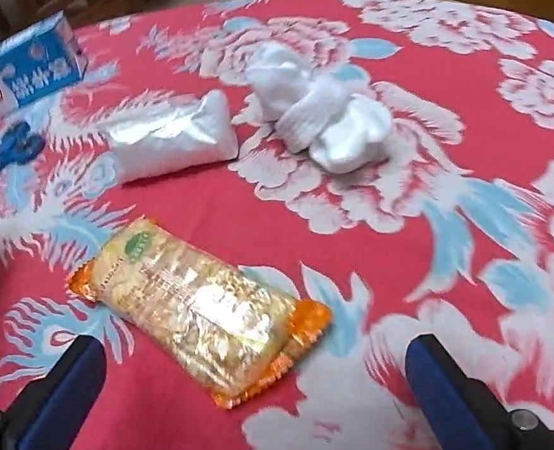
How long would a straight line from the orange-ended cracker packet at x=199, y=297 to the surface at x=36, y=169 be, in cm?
19.1 centimeters

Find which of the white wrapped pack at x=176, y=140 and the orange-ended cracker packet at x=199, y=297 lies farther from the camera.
the white wrapped pack

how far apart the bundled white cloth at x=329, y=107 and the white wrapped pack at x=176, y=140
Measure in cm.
7.7 centimeters

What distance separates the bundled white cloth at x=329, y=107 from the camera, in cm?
17.8 centimeters

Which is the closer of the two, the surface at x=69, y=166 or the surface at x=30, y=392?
the surface at x=30, y=392

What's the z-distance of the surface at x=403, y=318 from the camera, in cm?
14.2 centimeters

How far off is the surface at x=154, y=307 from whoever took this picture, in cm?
13.9 centimeters

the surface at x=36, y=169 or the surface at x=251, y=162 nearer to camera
the surface at x=251, y=162

